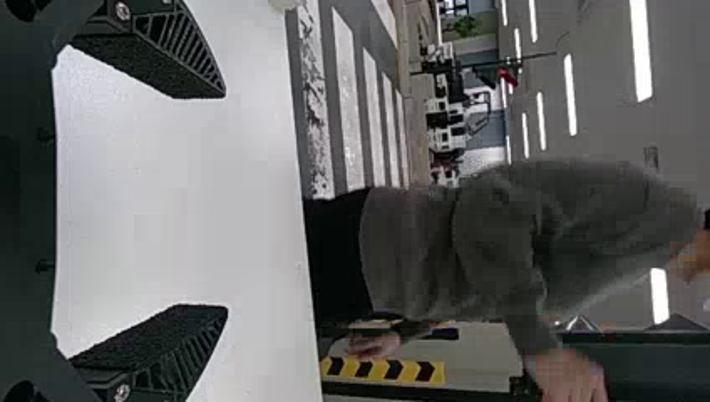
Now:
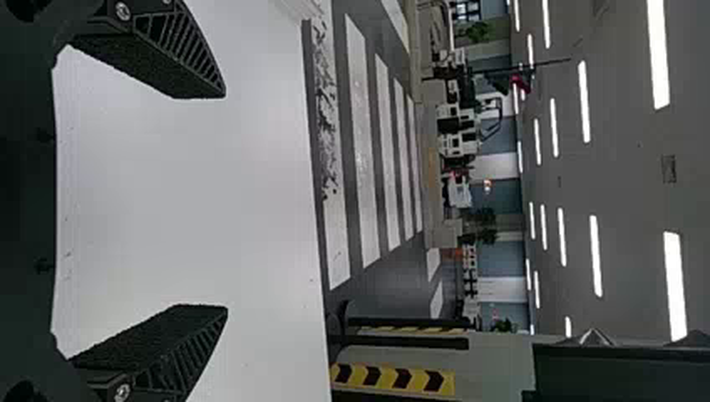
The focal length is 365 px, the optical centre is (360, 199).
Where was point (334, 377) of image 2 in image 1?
[325, 371]
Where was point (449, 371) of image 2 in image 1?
[440, 360]
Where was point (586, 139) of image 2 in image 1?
[573, 132]
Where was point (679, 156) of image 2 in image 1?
[661, 148]
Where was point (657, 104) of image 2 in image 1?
[639, 97]
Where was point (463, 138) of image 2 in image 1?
[452, 132]
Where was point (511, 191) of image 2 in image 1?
[500, 185]
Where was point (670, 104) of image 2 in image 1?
[652, 97]
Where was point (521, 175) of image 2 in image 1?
[510, 168]
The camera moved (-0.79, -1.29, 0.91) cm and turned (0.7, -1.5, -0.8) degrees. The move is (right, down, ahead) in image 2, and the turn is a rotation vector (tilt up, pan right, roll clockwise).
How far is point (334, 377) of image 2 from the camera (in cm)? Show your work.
In image 1: (325, 371)
Lens distortion: small
Corrected for the turn = (325, 371) rotated by (-0.7, 1.5, 0.8) degrees = (332, 376)
Parallax in x = 332 - 334 = -2 px, too small to triangulate
Estimated depth ≈ 231.1 cm
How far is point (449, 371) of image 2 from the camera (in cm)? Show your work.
In image 1: (440, 360)
Lens distortion: small
Corrected for the turn = (440, 360) rotated by (-0.7, 1.5, 0.8) degrees = (448, 368)
Parallax in y = 368 - 371 = -3 px, too small to triangulate
Estimated depth ≈ 217.9 cm
